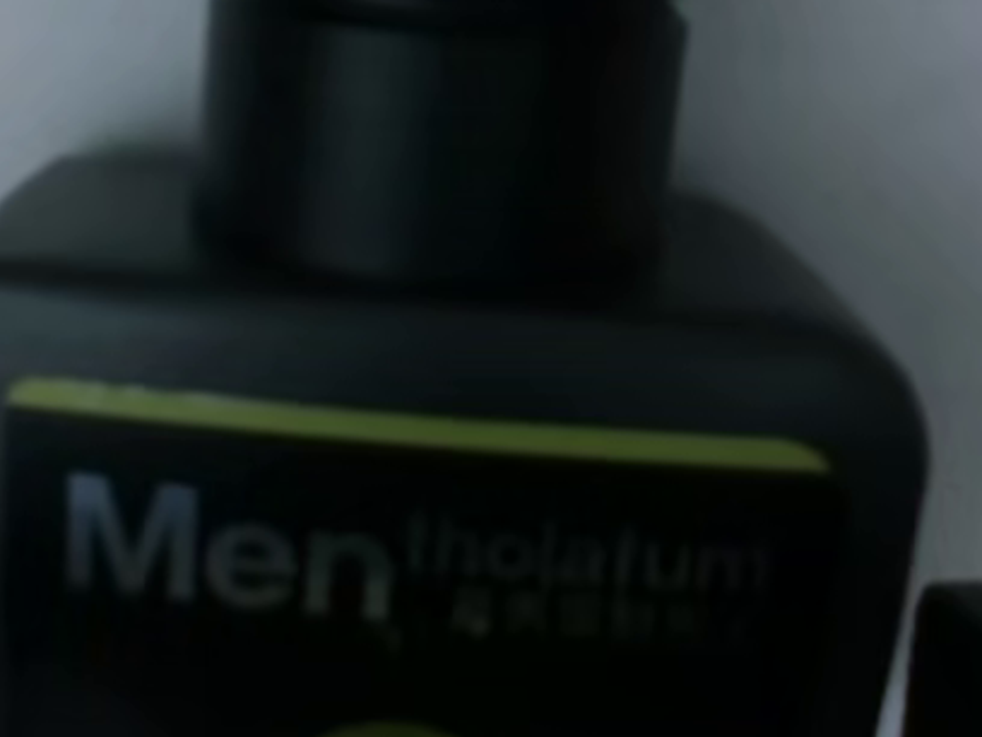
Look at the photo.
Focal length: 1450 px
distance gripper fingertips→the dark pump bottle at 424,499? roughly 1.0in
